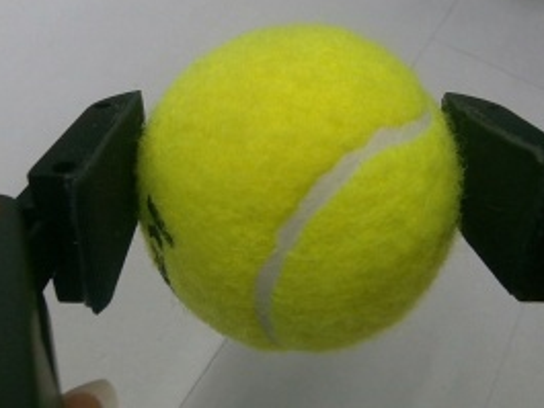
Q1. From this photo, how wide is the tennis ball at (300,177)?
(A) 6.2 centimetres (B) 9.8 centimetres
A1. (A)

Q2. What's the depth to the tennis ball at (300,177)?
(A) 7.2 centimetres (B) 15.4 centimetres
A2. (A)

